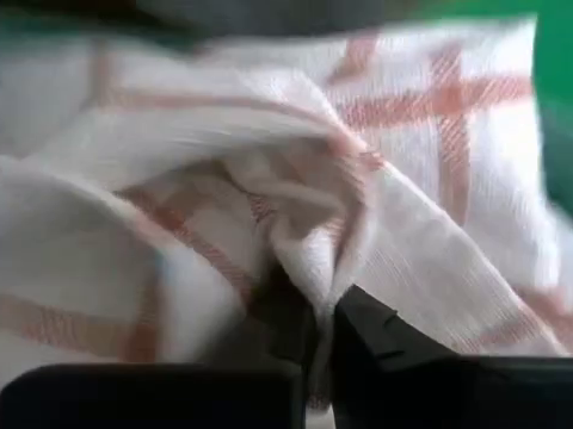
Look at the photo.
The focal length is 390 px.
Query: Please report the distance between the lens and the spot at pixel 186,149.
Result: 9.4 centimeters
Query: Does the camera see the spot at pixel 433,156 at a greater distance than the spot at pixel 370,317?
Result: yes
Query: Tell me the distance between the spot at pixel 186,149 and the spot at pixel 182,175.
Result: 1.0 centimeters
